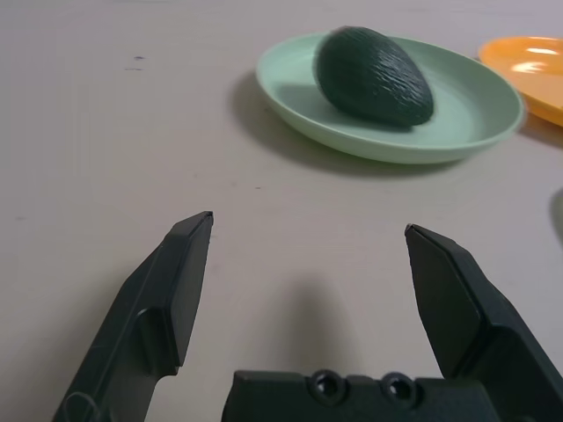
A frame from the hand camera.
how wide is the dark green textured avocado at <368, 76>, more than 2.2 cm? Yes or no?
yes

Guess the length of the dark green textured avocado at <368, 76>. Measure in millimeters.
78

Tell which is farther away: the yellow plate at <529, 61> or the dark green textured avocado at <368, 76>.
yellow plate

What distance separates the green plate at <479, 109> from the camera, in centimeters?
24.8

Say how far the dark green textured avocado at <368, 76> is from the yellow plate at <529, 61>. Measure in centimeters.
22.3

